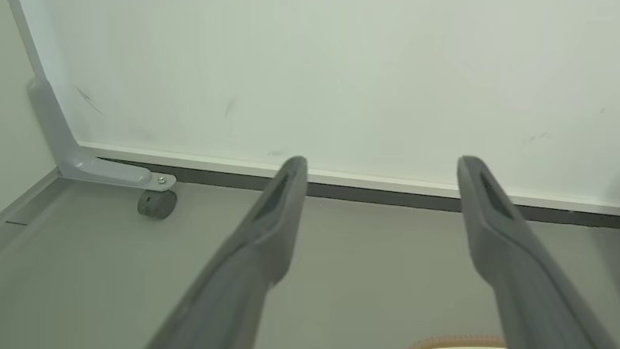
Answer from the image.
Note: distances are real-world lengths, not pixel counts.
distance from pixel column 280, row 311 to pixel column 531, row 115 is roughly 55.8 cm
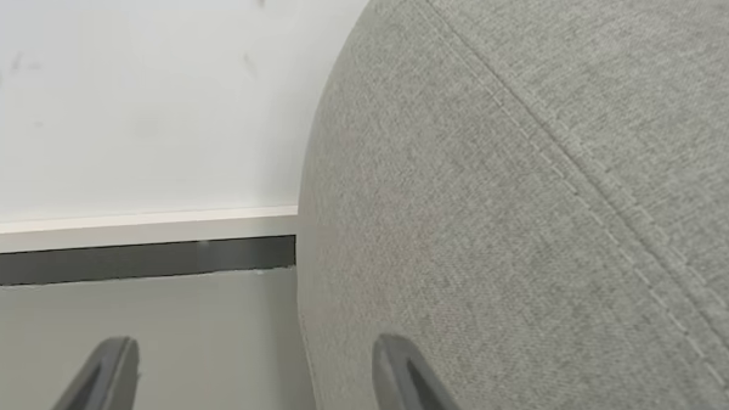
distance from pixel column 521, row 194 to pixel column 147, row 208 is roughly 42.5 cm
